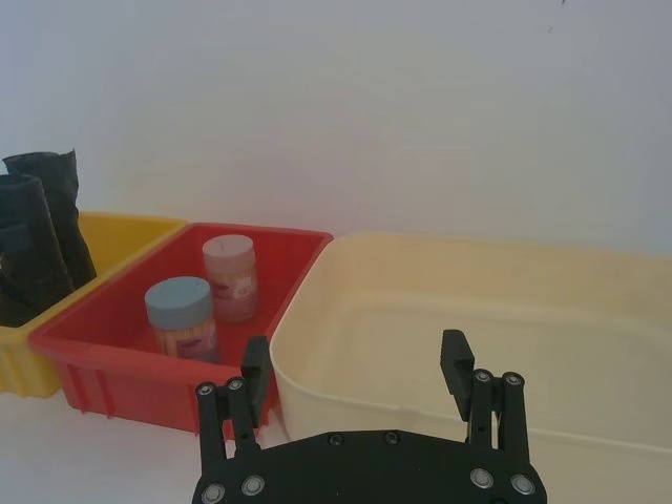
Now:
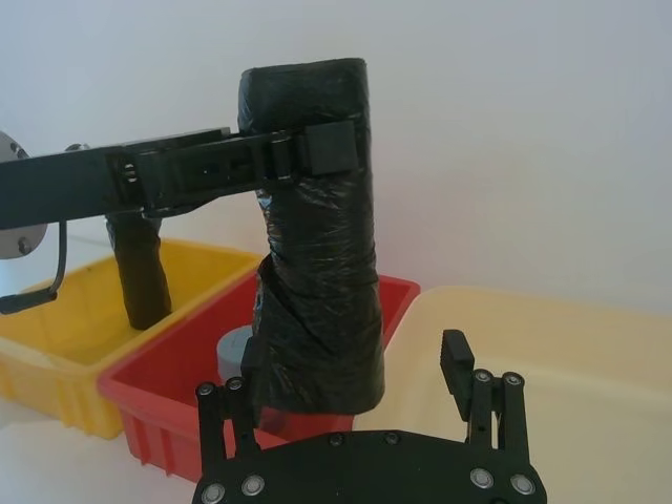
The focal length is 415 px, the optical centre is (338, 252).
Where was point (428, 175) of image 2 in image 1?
[337, 134]
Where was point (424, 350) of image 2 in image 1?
[341, 291]
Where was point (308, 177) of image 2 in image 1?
moved
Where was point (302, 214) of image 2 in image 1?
moved
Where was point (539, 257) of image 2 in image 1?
[436, 204]
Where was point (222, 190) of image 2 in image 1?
moved
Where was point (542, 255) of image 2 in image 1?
[439, 201]
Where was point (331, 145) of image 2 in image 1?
moved
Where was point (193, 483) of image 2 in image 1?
[135, 421]
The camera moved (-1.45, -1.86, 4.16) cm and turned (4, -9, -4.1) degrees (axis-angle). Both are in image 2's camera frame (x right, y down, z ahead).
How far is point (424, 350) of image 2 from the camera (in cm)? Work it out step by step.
In image 1: (341, 291)
Lens distortion: small
With the camera's turn undone = (341, 291) rotated by (-4, 9, 4.1) degrees = (403, 324)
Parallax in y = 324 - 350 = -26 px
Pixels from centre = 324 - 252 = 72 px
Depth = (focal length * move down - pixels from centre * move ahead) / parallax = (415 * (-1.86) - 72 * 4.16) / (-26) = (-771.9 - 299.52) / (-26) = -1071.42 / (-26) = 41.2 cm
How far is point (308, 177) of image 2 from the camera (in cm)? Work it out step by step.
In image 1: it moved, so can't triangulate
Estimated depth ≈ 15.1 cm
